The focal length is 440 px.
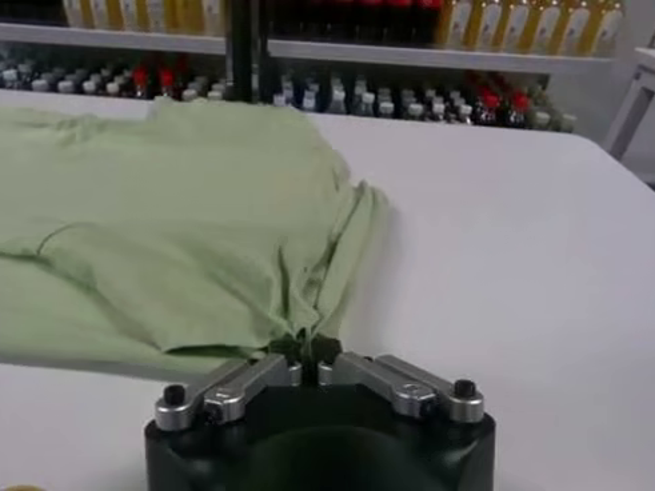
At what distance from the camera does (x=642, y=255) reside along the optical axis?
353 mm

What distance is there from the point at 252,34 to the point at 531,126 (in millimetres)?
816

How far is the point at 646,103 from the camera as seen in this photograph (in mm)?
1054

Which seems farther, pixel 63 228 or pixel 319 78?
pixel 319 78

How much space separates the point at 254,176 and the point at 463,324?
0.21 meters

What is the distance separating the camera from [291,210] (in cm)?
34.7

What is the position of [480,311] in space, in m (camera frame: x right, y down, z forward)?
(0.097, 0.042, 0.288)

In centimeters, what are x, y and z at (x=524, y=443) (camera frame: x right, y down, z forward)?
(9.4, 9.5, 21.7)

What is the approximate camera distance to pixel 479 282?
312 mm

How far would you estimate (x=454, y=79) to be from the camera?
1414 millimetres

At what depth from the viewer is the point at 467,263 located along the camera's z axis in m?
0.33

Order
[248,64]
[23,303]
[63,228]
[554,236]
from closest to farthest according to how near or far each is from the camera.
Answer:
[23,303]
[63,228]
[554,236]
[248,64]

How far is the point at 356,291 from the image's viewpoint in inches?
11.48

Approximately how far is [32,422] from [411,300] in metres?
0.22

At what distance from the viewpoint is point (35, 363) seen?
22.3 cm

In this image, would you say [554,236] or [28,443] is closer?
[28,443]

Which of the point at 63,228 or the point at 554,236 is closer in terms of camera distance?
the point at 63,228

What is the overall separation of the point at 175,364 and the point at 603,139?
137.0cm

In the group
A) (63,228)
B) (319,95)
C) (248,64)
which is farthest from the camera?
(319,95)

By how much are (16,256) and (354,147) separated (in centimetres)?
32.3

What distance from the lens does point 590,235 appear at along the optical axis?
37.0 centimetres

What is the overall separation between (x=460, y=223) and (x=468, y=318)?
11.0 centimetres

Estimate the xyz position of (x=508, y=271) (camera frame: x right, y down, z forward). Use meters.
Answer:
(0.128, 0.019, 0.325)
